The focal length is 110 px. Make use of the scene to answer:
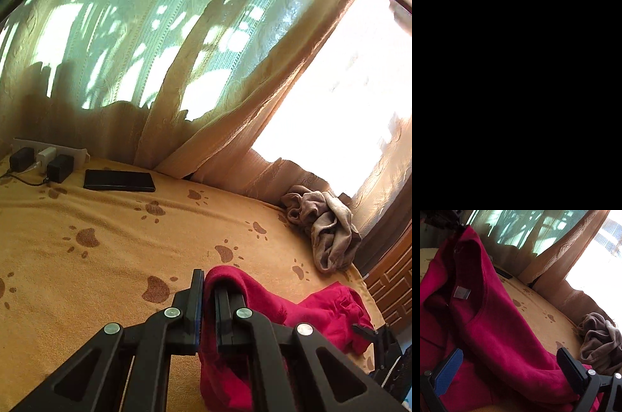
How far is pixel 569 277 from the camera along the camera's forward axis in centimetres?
49.4

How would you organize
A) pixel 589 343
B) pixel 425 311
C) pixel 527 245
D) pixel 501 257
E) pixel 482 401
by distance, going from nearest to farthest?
1. pixel 482 401
2. pixel 425 311
3. pixel 589 343
4. pixel 527 245
5. pixel 501 257

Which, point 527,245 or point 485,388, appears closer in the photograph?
point 485,388

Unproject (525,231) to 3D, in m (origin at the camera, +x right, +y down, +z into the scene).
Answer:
(0.038, -0.466, 0.539)

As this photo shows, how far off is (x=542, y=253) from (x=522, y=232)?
9.41 inches

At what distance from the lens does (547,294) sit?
576 mm

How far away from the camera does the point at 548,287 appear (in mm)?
562

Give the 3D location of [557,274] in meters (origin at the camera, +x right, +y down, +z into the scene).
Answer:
(0.183, -0.181, 0.513)

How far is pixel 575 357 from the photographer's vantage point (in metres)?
0.310

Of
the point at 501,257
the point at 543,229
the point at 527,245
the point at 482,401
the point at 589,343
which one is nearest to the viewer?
the point at 482,401

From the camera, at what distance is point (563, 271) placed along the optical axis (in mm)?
495

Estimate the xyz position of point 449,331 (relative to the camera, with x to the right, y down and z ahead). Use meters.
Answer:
(-0.117, 0.034, 0.155)

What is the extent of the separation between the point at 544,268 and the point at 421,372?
1.753 ft

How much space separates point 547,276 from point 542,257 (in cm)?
11.2

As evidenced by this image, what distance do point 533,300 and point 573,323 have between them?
0.238m

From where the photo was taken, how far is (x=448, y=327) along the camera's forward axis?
0.523 feet

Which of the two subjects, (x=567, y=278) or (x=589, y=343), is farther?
(x=567, y=278)

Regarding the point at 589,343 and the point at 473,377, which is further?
the point at 589,343

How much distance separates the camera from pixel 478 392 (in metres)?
0.107

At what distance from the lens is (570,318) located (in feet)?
1.837

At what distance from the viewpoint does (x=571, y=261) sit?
45.6cm

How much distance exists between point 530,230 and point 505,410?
716 mm

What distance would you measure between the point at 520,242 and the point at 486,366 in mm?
652
